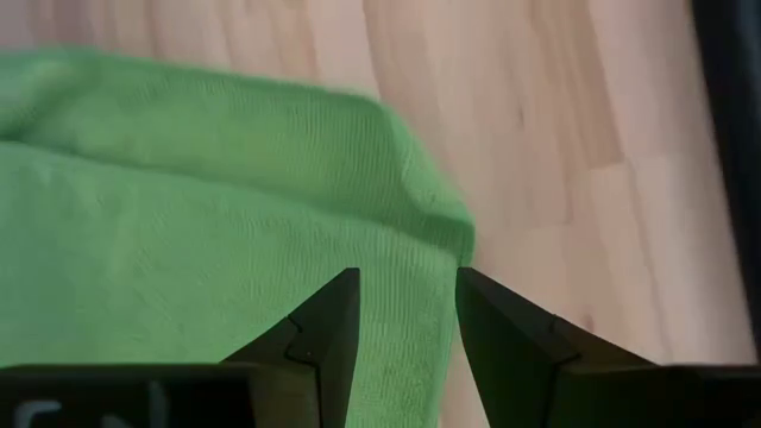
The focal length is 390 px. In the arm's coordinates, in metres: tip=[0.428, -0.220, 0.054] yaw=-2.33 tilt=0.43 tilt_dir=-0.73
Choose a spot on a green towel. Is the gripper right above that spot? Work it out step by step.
Green towel: pixel (205, 184)
Where the gripper would land: (407, 271)
Offset right in the image ~ -0.084 m
Offset up in the image ~ 0.036 m
Image right, in the arm's axes = (cos(yaw), sin(yaw)) = (cos(-2.33), sin(-2.33)) = (-0.688, -0.725)
Image up, in the arm's axes = (-sin(yaw), cos(yaw)) = (0.725, -0.688)
Move = offset right * image right + offset up * image up = -0.084 * (-0.688, -0.725) + 0.036 * (0.725, -0.688) = (0.084, 0.036) m
Goal = tip + move = (0.428, -0.220) + (0.084, 0.036) = (0.512, -0.184) m
Length of the move = sqrt(0.084**2 + 0.036**2) = 0.091 m
Lined up (within 0.02 m)? 0.091 >= 0.02, so no
